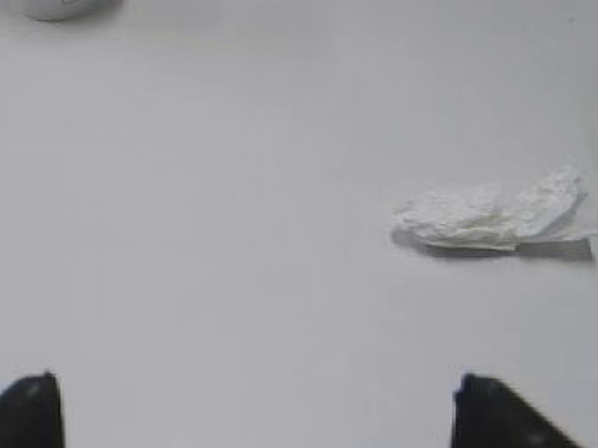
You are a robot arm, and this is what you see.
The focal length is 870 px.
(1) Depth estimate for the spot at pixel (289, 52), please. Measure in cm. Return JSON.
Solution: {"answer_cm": 57}
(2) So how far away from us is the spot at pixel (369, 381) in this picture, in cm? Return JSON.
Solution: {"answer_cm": 41}
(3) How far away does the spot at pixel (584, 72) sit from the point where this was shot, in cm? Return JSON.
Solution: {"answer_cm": 58}
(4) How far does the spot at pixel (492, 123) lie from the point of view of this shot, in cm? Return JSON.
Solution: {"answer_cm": 54}
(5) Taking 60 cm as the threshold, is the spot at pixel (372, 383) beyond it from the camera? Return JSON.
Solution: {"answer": false}
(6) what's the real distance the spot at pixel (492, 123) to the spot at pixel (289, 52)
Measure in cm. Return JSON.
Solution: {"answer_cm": 14}
